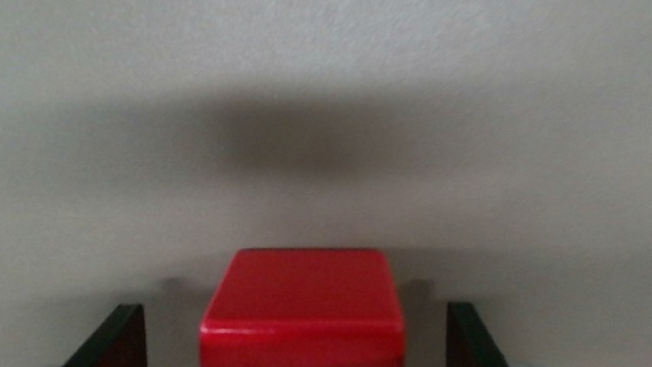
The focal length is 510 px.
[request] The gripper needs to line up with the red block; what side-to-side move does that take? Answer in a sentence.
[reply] The arm's lateral step to align the jaws with the red block is 0.5 centimetres right.
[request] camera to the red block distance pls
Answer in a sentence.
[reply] The distance from the camera to the red block is 11.3 centimetres.
